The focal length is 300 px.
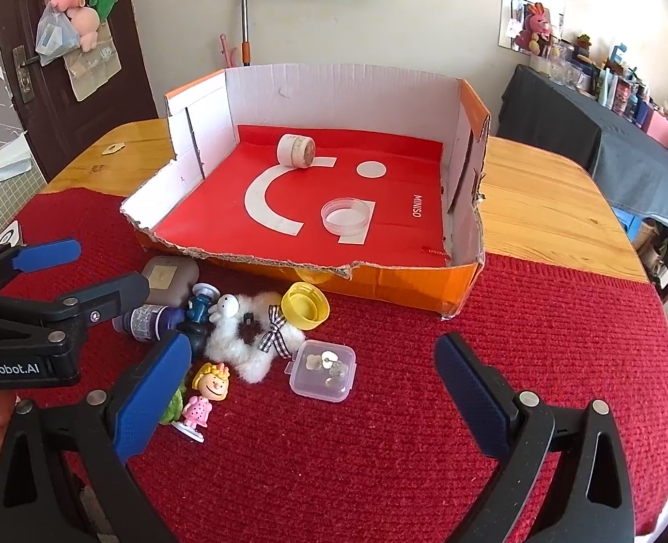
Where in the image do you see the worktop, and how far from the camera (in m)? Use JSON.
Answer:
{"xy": [410, 424], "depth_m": 0.153}

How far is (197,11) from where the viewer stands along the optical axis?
34.38 inches

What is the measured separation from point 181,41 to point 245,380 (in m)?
1.607

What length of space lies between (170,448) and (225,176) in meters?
0.277

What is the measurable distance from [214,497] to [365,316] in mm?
151

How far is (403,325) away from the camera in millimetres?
195

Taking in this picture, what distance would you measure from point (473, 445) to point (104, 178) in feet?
1.775

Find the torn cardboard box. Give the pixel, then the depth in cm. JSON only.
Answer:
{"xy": [463, 279], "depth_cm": 16.2}

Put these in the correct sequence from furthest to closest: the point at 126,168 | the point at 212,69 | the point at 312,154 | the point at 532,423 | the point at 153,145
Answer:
the point at 212,69, the point at 153,145, the point at 126,168, the point at 312,154, the point at 532,423

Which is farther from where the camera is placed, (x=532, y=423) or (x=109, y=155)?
(x=109, y=155)

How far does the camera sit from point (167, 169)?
249mm

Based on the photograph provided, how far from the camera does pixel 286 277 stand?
0.190 m

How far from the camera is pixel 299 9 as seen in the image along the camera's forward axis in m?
0.863

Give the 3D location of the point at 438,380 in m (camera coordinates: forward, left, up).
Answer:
(0.170, -0.065, -0.068)

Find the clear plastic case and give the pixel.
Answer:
(323, 371)

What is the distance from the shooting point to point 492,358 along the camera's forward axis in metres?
0.175

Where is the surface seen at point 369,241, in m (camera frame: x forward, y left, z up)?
(0.235, -0.028, 0.023)

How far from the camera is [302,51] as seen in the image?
1.016m

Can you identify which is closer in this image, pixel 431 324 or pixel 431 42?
pixel 431 324

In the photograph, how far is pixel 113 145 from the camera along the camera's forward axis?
1.389 ft
